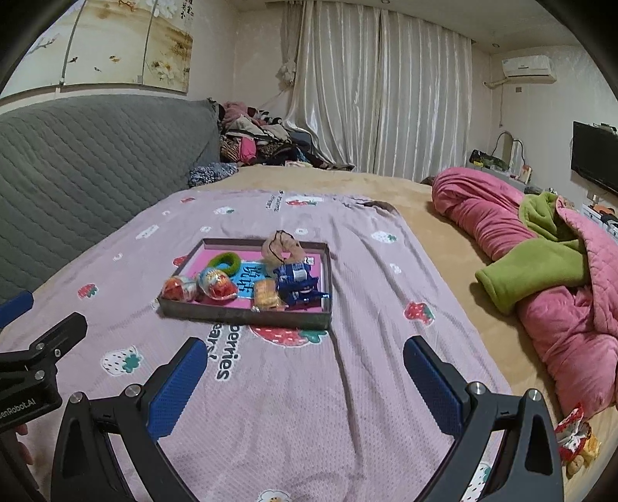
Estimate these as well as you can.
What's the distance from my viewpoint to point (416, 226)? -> 74.6 cm.
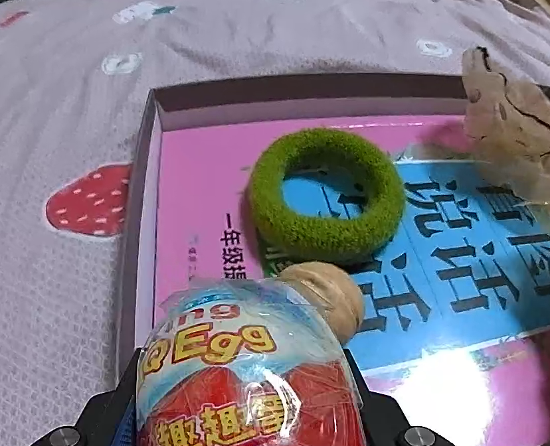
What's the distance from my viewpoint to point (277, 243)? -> 16.8 cm.
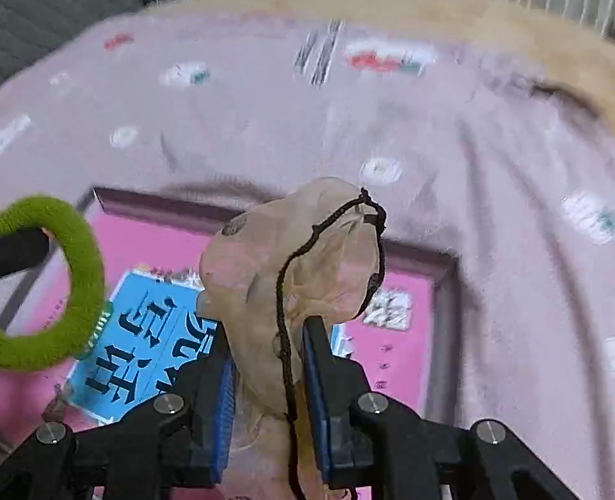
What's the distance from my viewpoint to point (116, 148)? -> 36.6 cm.
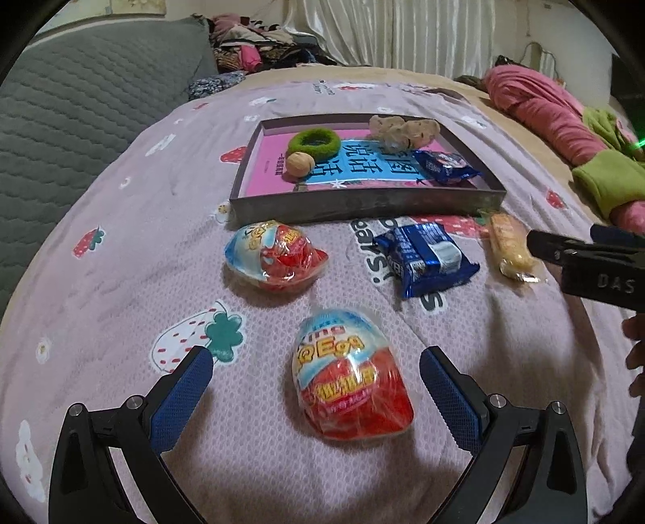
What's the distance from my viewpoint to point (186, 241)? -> 21.7 cm.
